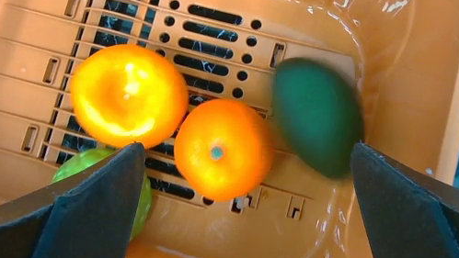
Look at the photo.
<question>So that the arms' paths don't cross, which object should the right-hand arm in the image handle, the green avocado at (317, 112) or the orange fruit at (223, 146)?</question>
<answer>the green avocado</answer>
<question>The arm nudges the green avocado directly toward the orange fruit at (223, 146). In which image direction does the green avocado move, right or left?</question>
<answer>left</answer>
